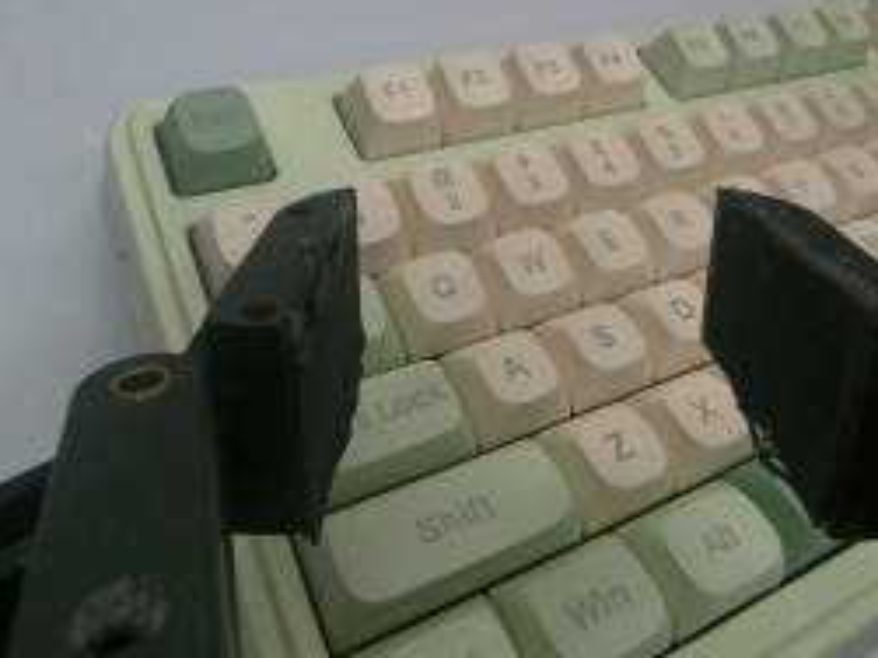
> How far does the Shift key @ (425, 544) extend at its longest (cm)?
I'd guess 3.9 centimetres.
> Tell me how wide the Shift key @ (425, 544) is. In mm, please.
Looks like 17 millimetres.
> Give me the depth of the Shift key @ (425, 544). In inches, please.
The Shift key @ (425, 544) sits about 4.2 inches away.
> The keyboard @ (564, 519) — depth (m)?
It's about 0.113 metres away.
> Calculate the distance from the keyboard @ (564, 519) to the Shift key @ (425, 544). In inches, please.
roughly 0.8 inches
